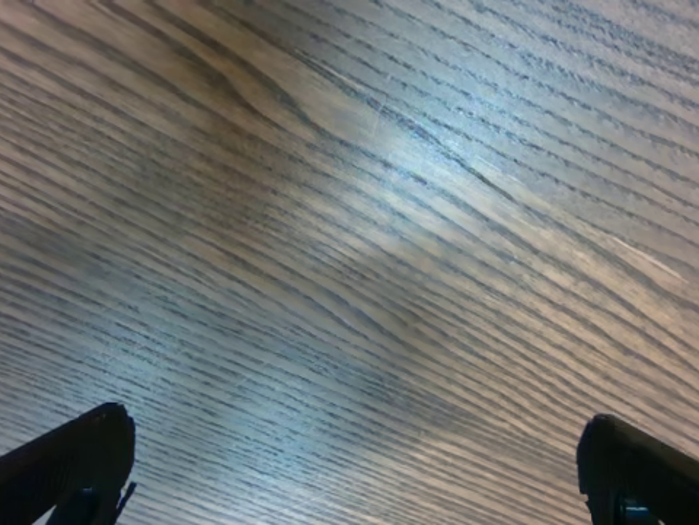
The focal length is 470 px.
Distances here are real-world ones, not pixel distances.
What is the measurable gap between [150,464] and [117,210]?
0.270 feet

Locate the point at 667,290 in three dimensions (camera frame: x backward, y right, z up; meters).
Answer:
(-0.153, 0.105, -0.009)

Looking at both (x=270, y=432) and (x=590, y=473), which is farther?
(x=270, y=432)

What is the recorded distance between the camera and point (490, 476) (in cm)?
16.6

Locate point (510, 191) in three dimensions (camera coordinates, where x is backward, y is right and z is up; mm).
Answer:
(-139, 48, 21)

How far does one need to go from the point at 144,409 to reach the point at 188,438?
0.054 ft

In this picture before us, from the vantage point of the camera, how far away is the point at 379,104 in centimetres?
12.9

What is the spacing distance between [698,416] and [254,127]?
183 millimetres

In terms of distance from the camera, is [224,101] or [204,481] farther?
[204,481]

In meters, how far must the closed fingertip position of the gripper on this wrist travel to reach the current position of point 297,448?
0.069

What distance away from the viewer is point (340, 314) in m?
0.145

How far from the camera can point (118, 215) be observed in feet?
0.429

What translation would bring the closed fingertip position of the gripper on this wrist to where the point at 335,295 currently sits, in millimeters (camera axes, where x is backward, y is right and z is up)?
(-48, -5, 24)

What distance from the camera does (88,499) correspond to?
8.3 cm

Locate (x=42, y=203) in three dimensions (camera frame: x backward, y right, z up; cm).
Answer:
(-12.8, -8.2, 1.6)

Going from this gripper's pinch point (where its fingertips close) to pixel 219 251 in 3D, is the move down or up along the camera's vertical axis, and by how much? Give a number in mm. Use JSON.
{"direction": "up", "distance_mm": 37}

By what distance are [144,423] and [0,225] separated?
7.0 centimetres

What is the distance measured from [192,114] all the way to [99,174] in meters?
0.030

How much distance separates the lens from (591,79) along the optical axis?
5.21 inches

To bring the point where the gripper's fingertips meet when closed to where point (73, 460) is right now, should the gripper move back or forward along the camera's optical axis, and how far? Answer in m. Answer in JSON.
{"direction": "back", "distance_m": 0.018}

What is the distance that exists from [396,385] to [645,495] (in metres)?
0.085

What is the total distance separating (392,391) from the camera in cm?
15.4

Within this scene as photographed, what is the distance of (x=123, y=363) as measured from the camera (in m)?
0.143

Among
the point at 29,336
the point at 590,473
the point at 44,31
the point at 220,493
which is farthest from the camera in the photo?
the point at 220,493

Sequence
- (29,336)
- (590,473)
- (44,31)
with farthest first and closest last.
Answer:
(29,336)
(44,31)
(590,473)

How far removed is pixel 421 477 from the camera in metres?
0.164

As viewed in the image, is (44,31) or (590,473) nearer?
(590,473)
